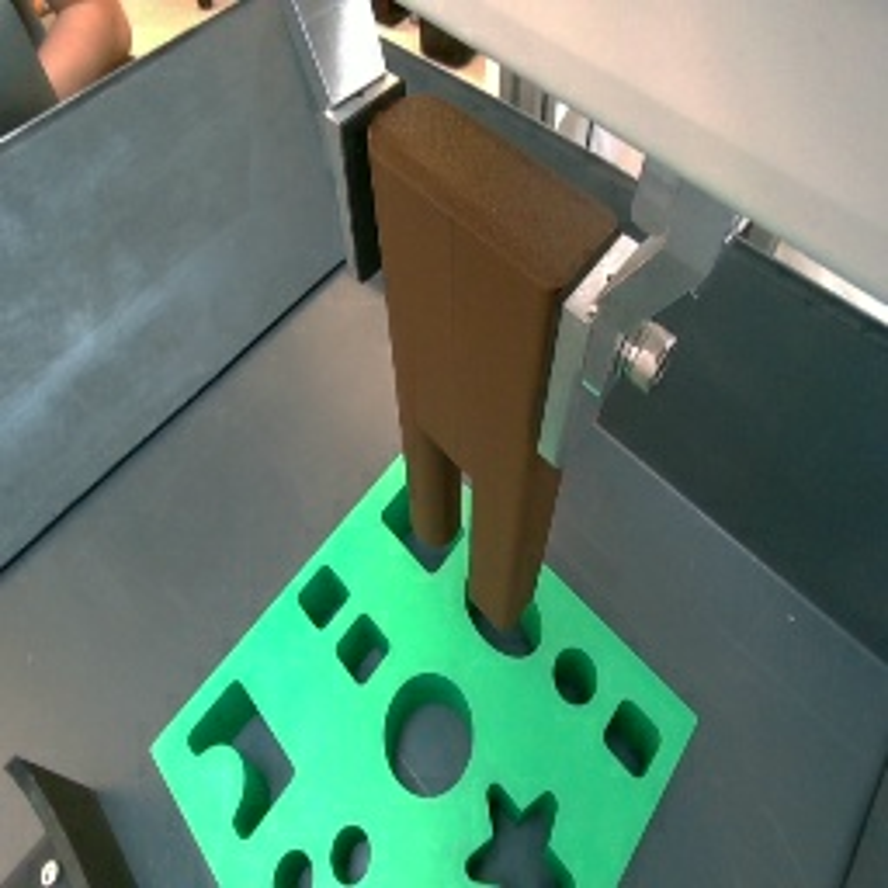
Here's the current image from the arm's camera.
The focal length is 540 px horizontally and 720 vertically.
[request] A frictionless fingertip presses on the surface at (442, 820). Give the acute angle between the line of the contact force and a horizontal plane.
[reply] Around 89 degrees
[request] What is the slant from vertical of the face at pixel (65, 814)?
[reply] Around 0 degrees
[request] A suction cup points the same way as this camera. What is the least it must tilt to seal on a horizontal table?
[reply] Around 35 degrees
